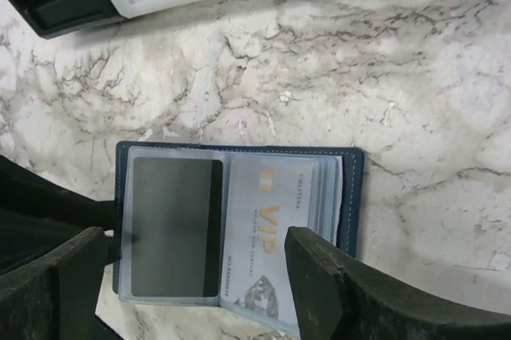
From the end effector fingertips to the pale credit card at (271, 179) it is 81 millimeters.
